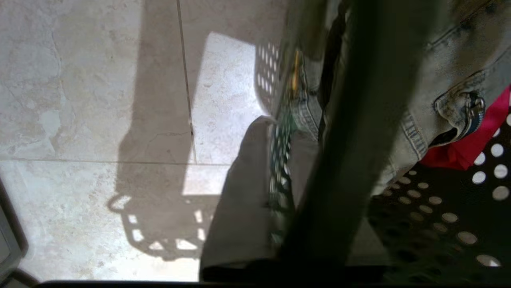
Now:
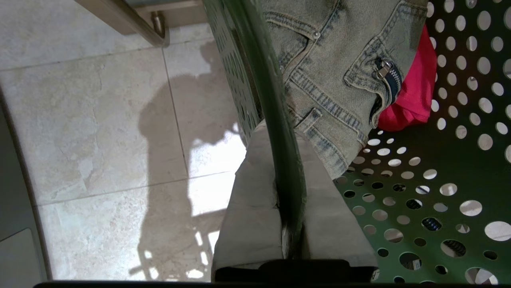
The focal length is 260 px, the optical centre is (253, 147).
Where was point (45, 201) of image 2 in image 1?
[2, 156]
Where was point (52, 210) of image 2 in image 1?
[12, 168]
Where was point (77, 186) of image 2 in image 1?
[41, 145]
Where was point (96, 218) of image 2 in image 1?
[71, 187]
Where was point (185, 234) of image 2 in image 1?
[183, 225]
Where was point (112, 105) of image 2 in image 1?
[83, 34]
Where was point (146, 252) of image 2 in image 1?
[135, 234]
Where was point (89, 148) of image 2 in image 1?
[53, 96]
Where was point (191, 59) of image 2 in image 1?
out of view
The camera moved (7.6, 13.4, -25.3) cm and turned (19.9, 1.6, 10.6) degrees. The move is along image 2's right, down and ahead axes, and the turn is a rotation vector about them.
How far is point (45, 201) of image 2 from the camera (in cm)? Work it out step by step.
Match in image 1: (2, 156)
Lens distortion: small
Corrected for the turn = (2, 156) rotated by (-19.9, -1.6, -10.6) degrees = (-27, 309)
Shift in y = 309 − 201 = 108 px
Pixels from centre = 309 − 147 = 162 px
Depth = (focal length × move down − pixels from centre × move ahead) ÷ shift = (260 × 13.4 − 162 × (-25.3)) ÷ 108 = (3484 − (-4098.6)) ÷ 108 = 7582.6 ÷ 108 = 70.2 cm
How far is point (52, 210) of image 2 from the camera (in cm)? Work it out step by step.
Match in image 1: (12, 168)
Lens distortion: small
Corrected for the turn = (12, 168) rotated by (-19.9, -1.6, -10.6) degrees = (-17, 322)
Shift in y = 322 − 210 = 112 px
Pixels from centre = 322 − 147 = 175 px
Depth = (focal length × move down − pixels from centre × move ahead) ÷ shift = (260 × 13.4 − 175 × (-25.3)) ÷ 112 = (3484 − (-4427.5)) ÷ 112 = 7911.5 ÷ 112 = 70.6 cm
